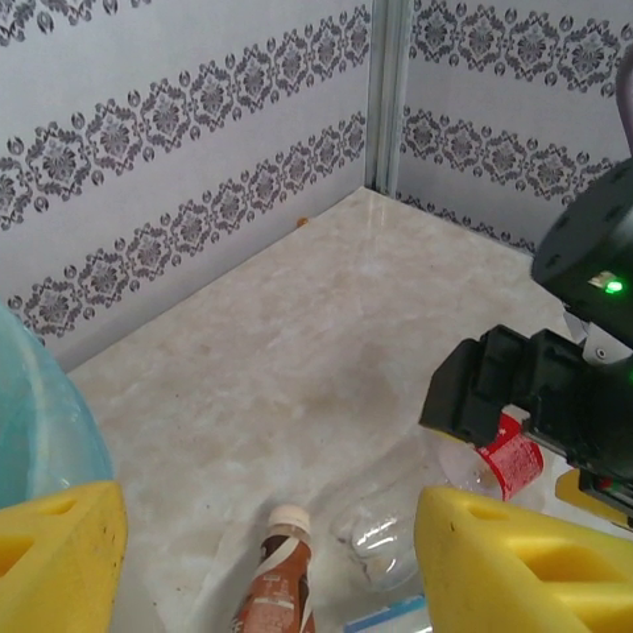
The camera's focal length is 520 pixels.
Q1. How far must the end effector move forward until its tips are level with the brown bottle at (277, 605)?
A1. Approx. 5.6 in

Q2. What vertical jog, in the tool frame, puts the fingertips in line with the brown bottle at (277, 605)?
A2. 9.1 in down

